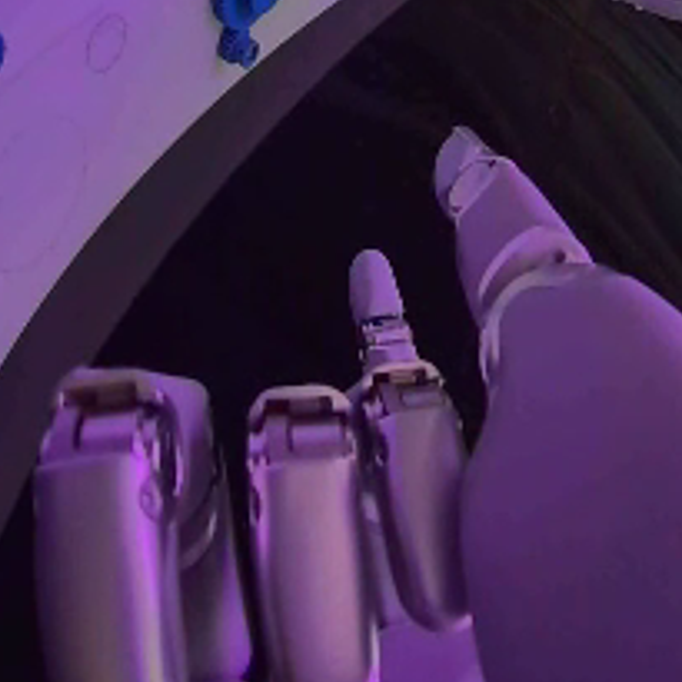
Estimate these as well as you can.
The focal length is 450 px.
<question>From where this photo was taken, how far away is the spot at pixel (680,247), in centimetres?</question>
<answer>about 102.5 centimetres</answer>
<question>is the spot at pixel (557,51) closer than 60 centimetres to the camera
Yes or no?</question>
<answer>no</answer>
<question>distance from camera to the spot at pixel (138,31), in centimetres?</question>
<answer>about 19.5 centimetres</answer>
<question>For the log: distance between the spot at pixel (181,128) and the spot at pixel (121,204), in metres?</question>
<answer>about 0.052 metres</answer>
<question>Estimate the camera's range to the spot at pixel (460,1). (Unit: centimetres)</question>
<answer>about 111.5 centimetres</answer>
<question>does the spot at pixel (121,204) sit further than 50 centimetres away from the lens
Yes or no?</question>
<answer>no</answer>
